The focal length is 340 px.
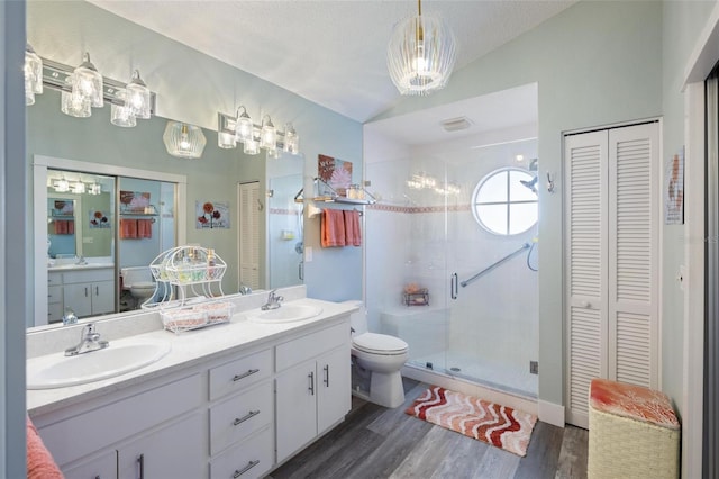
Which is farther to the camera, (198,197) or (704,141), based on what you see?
(198,197)

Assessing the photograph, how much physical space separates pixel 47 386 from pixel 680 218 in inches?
106

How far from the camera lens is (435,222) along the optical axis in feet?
12.0

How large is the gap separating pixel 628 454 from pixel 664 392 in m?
0.56

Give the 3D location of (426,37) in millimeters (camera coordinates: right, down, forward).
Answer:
(276, -834, 1412)

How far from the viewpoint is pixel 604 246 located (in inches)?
88.8

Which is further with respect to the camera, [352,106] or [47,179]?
[352,106]

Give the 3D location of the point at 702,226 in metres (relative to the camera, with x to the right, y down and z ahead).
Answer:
(1.41, -0.05, 1.41)

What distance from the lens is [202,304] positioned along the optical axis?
2.01 meters

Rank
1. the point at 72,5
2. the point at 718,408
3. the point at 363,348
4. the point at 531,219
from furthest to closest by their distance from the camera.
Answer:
the point at 531,219
the point at 363,348
the point at 72,5
the point at 718,408

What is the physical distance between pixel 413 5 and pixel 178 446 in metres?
2.62

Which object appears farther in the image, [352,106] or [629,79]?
[352,106]

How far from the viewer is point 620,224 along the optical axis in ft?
7.24

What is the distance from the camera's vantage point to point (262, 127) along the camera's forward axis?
2.42 meters

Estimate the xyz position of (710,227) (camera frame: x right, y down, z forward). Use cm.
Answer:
(142, -5, 138)

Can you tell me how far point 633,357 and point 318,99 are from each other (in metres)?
2.94

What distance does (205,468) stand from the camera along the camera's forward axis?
1.51 metres

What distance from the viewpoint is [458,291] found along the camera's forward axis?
3.51 metres

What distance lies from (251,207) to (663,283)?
2637 mm

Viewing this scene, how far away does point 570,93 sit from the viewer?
2.33m

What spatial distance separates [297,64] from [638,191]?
7.94 feet

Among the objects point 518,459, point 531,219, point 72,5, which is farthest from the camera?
point 531,219

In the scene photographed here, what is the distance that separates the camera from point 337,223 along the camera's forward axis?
3072mm
